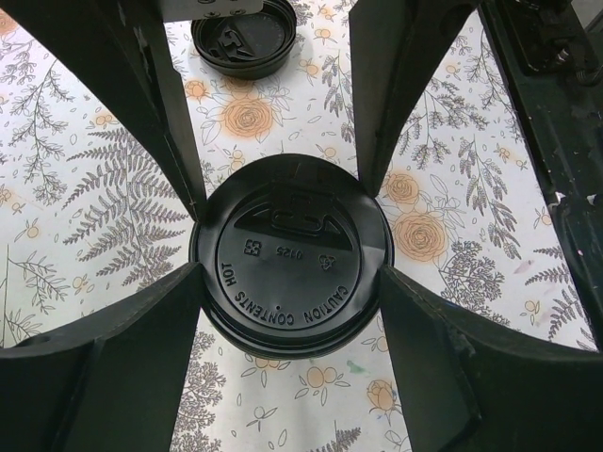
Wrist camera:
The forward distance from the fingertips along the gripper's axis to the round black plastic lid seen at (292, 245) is 1.0 centimeters.
